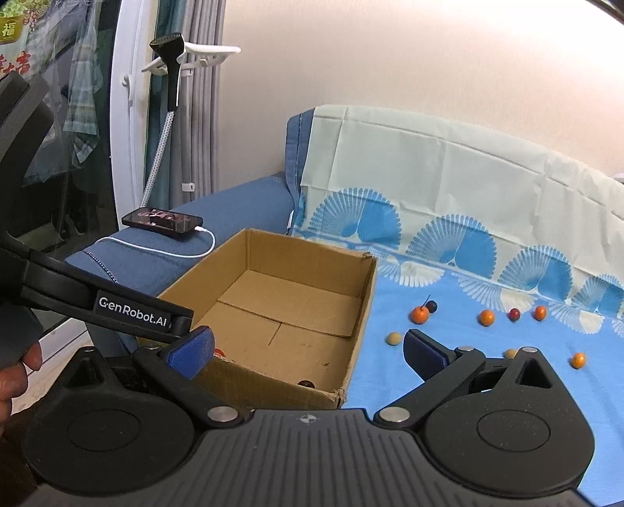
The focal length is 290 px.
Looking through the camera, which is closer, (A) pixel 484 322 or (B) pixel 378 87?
(A) pixel 484 322

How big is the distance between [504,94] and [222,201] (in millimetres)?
928

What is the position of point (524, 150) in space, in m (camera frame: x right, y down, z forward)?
(0.614, -0.316, 0.621)

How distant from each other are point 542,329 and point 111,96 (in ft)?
5.37

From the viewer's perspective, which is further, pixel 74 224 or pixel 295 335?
pixel 74 224

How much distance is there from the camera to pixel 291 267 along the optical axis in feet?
2.04

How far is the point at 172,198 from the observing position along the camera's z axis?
97.1 centimetres

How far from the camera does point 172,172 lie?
0.93m

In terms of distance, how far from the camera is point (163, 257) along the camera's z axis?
43.7 cm

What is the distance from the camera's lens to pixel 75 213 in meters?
1.21

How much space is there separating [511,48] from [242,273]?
108.8 cm

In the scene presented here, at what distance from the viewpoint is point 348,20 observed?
29.64 inches

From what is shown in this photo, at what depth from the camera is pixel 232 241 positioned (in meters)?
0.56

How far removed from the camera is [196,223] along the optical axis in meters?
0.50

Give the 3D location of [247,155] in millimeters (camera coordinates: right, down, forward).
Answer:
(-258, -434, 1132)

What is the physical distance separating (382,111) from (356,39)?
0.33 metres

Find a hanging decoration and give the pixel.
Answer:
(9, 23)
